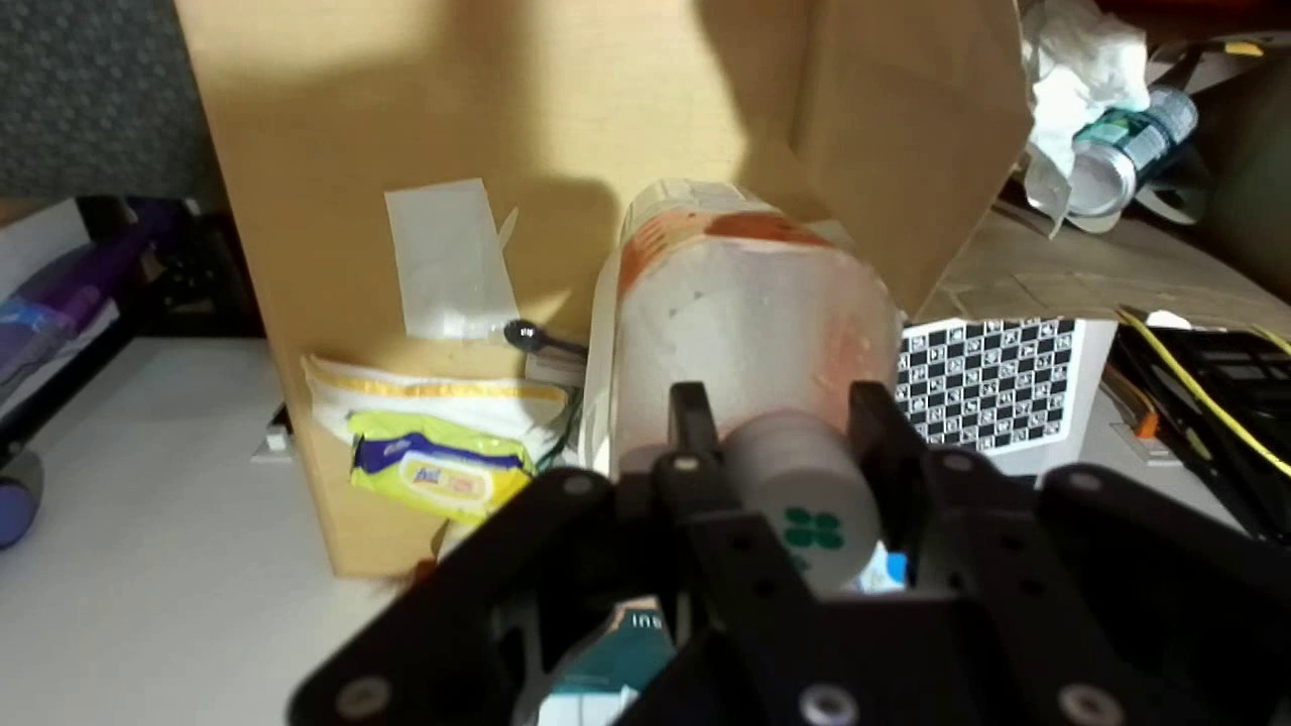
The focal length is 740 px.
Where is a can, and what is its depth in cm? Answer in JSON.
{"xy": [1127, 142], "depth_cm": 47.4}
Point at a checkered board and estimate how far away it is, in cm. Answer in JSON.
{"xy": [983, 371], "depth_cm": 78.9}
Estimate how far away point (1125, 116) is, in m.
0.48
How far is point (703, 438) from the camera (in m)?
0.14
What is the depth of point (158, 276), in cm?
152.1
